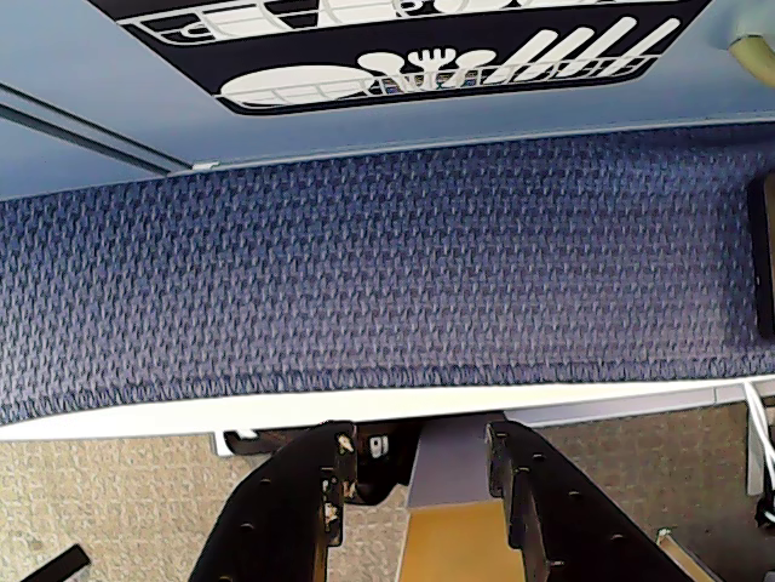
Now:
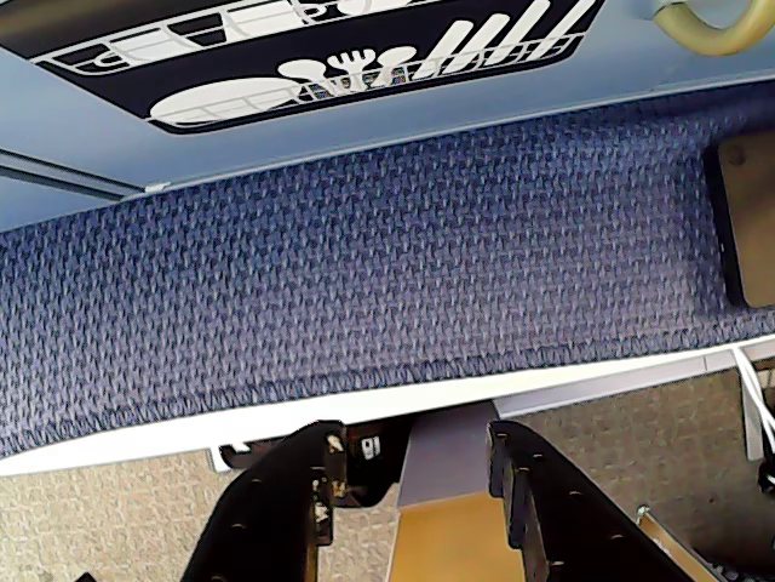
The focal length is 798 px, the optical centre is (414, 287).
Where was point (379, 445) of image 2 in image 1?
[387, 445]
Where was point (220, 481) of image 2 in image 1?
[221, 466]
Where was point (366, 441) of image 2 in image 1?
[374, 440]
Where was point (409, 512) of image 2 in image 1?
[418, 514]
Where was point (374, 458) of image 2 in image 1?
[381, 458]
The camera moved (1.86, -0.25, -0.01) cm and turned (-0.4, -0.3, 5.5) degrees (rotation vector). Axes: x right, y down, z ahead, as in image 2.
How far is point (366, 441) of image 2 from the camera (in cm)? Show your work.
In image 1: (374, 440)
Lens distortion: small
With the camera's turn undone = (374, 440) rotated by (0.4, 0.3, -5.5) degrees = (393, 437)
Disparity in x = 393 - 366 = 27 px
Pixels from centre = 393 - 414 = -21 px
Depth = (focal length * move right - pixels from centre * move ahead) / disparity = (798 * 1.86 - (-21) * (-0.01)) / 27 = (1484.28 - 0.21) / 27 = 1484.07 / 27 = 55.0 cm
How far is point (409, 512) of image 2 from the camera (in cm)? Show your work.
In image 1: (418, 514)
Lens distortion: small
With the camera's turn undone = (418, 514) rotated by (0.4, 0.3, -5.5) degrees = (444, 506)
Disparity in x = 444 - 409 = 35 px
Pixels from centre = 444 - 414 = 30 px
Depth = (focal length * move right - pixels from centre * move ahead) / disparity = (798 * 1.86 - 30 * (-0.01)) / 35 = (1484.28 - (-0.3)) / 35 = 1484.58 / 35 = 42.4 cm
